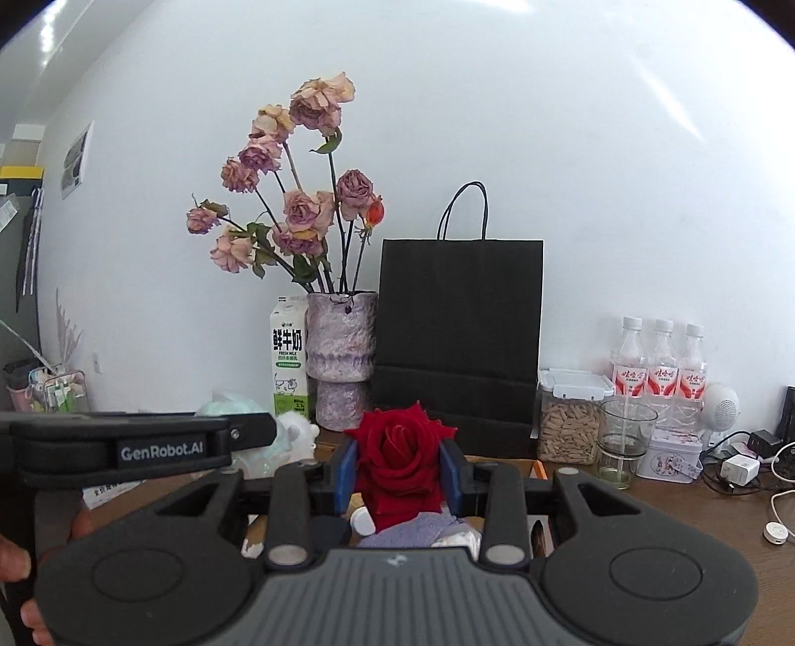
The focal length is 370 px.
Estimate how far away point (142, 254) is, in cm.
93.5
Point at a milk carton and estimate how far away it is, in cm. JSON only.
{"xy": [287, 362], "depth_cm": 66.9}
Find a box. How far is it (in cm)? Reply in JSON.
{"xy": [538, 466], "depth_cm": 36.4}
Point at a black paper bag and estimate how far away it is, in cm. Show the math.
Position in the image: (460, 328)
Opposite edges: (377, 314), (540, 321)
Size in the image = √((540 − 377)² + (321 − 314)²) = 163 px
Physical size ≈ 24.5 cm
Distance = focal length × physical size ÷ size in the image = 370 × 24.5 ÷ 163 = 55.6 cm
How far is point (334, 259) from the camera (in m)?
0.602
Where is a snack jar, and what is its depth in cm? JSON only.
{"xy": [568, 417], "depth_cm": 49.4}
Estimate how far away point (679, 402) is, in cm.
47.4
